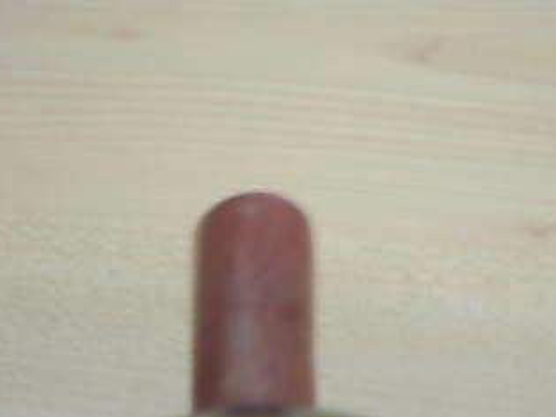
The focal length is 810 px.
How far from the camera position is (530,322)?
6.35 inches

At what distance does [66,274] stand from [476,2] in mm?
168

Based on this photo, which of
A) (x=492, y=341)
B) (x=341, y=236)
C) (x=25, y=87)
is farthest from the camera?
(x=25, y=87)

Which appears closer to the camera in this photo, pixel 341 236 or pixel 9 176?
pixel 341 236

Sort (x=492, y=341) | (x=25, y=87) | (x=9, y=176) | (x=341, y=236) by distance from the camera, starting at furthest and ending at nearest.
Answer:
(x=25, y=87), (x=9, y=176), (x=341, y=236), (x=492, y=341)

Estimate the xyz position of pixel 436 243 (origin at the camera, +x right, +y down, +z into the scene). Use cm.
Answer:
(3.6, 0.8, 18.0)

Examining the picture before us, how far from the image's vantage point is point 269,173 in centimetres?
20.2

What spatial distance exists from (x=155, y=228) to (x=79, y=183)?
0.027 m

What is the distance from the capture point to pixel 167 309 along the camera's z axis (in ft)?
0.548

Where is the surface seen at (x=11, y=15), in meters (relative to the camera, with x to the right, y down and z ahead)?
(-0.087, -0.063, 0.271)

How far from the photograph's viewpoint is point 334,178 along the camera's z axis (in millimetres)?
200

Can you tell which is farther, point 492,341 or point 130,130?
point 130,130

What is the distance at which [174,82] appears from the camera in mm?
236

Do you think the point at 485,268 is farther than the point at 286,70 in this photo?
No

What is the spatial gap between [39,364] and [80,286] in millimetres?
22

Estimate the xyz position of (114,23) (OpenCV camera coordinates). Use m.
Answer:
(-0.052, -0.059, 0.265)

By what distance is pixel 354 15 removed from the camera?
0.872 ft

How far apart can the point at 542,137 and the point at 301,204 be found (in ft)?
0.226

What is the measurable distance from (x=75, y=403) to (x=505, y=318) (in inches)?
3.38

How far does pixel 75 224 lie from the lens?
0.189m

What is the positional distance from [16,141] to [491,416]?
0.460ft

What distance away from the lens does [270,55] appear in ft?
0.809

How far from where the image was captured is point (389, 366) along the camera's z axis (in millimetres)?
153
